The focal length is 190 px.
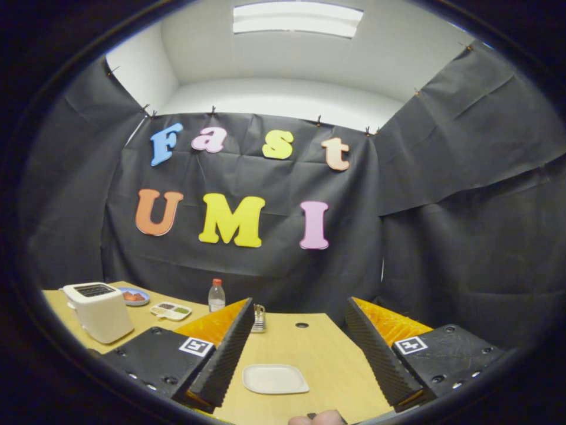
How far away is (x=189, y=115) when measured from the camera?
112.7 centimetres

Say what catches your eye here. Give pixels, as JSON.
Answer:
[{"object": "white plate", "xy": [275, 379]}]

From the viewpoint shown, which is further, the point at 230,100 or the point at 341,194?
the point at 230,100

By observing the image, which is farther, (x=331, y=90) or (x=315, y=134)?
(x=331, y=90)

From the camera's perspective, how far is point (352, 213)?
43.17 inches

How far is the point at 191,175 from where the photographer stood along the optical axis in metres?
1.051

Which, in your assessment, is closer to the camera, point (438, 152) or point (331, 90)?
point (438, 152)

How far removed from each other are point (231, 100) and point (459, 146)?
6.017 ft

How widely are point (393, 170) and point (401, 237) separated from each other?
0.462 m

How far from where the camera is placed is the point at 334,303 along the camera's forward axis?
97.0 centimetres

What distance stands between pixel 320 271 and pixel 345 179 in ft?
2.190

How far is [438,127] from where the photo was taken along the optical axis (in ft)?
1.712

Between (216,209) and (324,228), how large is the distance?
63.0cm

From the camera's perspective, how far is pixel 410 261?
744 millimetres

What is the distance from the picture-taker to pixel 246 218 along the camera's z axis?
41.23 inches

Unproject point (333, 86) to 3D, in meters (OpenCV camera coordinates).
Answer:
(0.516, -1.679, 1.657)

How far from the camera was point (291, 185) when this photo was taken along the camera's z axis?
3.707 feet

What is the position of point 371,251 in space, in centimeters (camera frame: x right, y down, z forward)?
(51.9, 26.5, 102.1)
